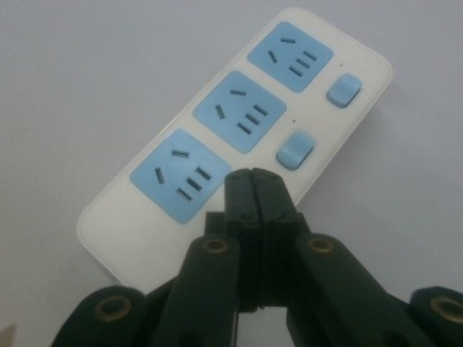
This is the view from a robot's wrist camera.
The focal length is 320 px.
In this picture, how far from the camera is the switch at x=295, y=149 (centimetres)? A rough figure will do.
14 cm

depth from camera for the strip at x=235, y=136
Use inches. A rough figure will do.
6 in

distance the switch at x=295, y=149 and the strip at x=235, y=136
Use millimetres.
29 mm

